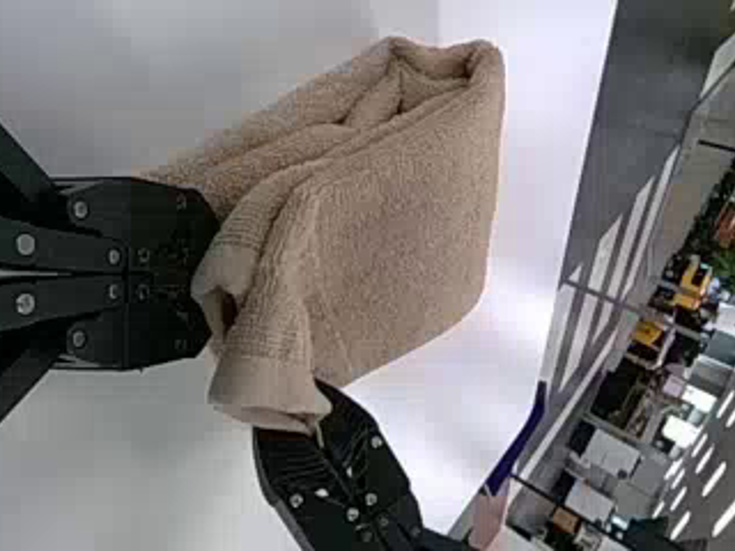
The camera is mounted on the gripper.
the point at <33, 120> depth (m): 0.15
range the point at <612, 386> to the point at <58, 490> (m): 8.77
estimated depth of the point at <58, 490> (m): 0.21
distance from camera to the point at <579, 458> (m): 7.71
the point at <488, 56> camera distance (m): 0.24
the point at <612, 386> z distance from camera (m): 7.78
